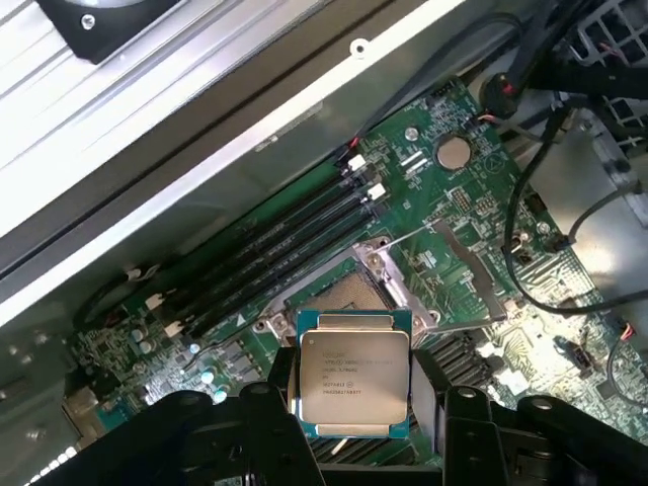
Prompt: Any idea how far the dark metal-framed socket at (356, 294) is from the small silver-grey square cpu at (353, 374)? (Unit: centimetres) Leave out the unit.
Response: 11.3

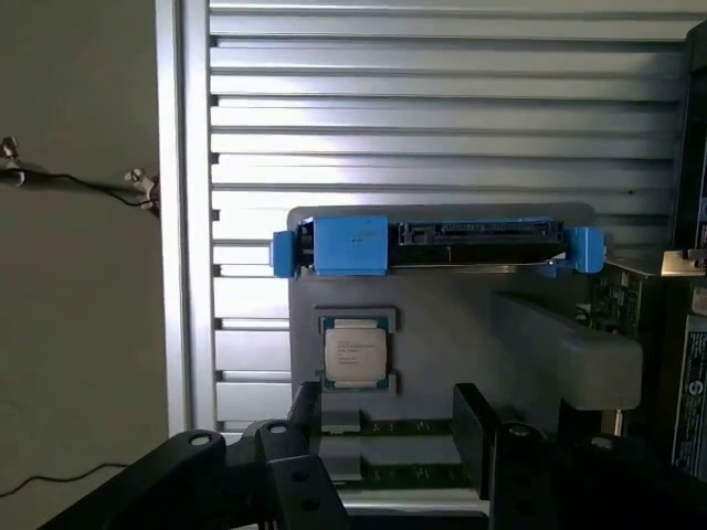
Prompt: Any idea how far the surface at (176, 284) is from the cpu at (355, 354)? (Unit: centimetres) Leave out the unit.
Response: 13.9

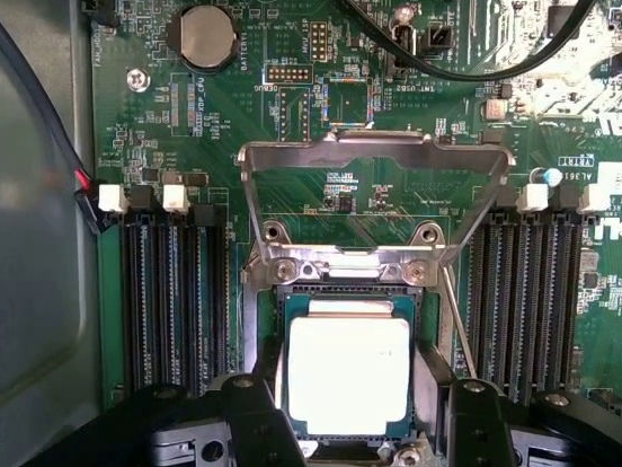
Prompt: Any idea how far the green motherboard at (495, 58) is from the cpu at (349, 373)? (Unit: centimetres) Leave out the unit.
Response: 11.8

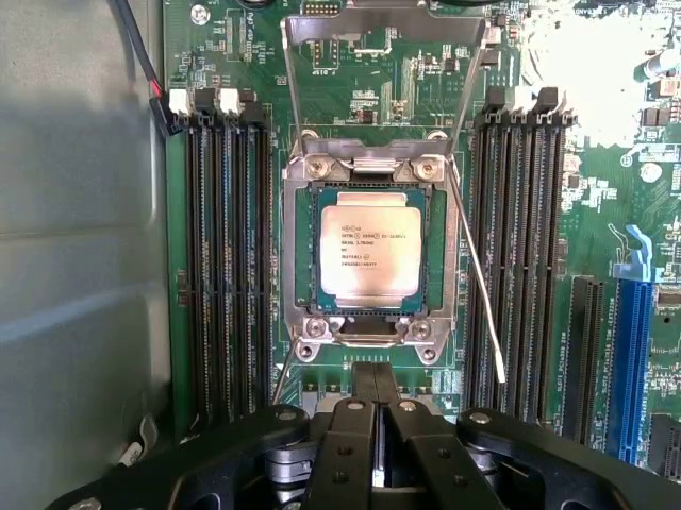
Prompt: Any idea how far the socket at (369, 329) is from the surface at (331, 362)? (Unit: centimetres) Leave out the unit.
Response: 2.4

